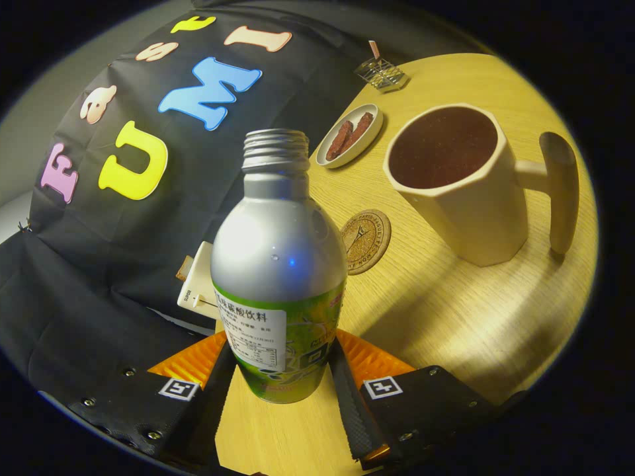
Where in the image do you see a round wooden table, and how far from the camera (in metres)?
(448, 311), 0.141 metres

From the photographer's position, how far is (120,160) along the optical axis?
1.597 feet

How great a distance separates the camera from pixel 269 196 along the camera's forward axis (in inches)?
3.21

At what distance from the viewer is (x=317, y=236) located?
8.3 centimetres

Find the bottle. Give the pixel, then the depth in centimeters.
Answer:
[280, 264], 7.4 centimeters

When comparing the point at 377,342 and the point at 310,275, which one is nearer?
the point at 310,275

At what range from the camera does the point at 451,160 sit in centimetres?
13.4

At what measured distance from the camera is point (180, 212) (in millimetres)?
628

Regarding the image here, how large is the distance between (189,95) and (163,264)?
29.07 inches

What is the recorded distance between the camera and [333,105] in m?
0.664

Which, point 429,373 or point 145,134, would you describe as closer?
point 429,373

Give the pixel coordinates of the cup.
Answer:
(465, 185)

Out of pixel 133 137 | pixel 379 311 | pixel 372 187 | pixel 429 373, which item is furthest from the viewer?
pixel 133 137

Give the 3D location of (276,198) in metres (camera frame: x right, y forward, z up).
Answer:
(-0.015, 0.082, 0.018)

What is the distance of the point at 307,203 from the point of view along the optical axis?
87 mm

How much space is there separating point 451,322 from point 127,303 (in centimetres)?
98.4

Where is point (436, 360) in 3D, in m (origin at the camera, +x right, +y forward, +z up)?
(0.097, 0.120, -0.103)

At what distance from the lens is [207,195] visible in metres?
0.641

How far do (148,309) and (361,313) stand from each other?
33.83 inches

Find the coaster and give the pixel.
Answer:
(366, 241)

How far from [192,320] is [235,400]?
0.650 metres
